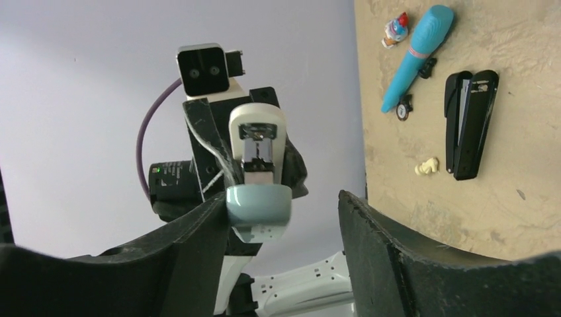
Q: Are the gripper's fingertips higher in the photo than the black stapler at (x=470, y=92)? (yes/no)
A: no
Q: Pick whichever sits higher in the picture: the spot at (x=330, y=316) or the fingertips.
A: the fingertips
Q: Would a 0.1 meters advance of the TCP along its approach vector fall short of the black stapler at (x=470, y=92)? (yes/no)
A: yes
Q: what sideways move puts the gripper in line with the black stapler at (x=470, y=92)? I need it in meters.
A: 0.241 meters to the right
